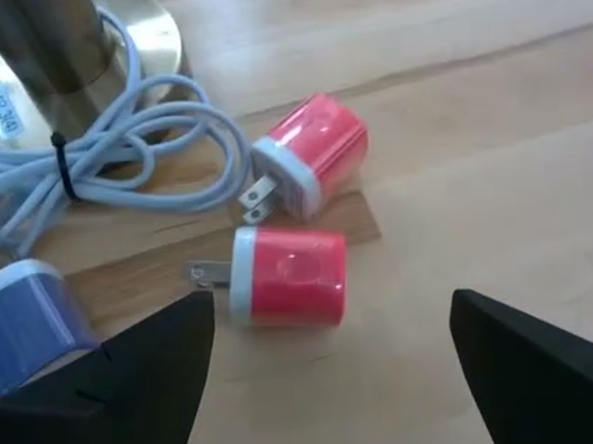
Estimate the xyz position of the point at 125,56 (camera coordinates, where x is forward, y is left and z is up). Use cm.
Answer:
(18.5, 7.0, 6.7)

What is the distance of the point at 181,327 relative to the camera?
0.083 metres

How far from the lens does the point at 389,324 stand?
0.523 ft

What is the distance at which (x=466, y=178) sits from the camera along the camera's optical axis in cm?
18.4

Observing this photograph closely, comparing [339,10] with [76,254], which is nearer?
[76,254]

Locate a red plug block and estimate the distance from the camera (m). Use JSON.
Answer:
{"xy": [292, 272], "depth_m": 0.136}

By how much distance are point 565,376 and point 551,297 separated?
10.9 centimetres

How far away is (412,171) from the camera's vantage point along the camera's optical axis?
0.186 metres

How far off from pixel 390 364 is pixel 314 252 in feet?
0.163

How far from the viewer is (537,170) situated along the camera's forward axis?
0.186 m

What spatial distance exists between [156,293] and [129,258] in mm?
18

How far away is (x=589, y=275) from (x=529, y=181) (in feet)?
0.139

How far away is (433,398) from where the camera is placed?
149 millimetres

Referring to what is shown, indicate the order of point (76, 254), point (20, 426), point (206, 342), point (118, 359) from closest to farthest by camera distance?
1. point (20, 426)
2. point (118, 359)
3. point (206, 342)
4. point (76, 254)

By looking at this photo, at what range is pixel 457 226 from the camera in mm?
175

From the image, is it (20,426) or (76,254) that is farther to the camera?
(76,254)

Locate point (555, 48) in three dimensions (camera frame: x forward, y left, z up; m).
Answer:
(0.215, -0.123, 0.082)

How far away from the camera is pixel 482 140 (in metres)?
0.192
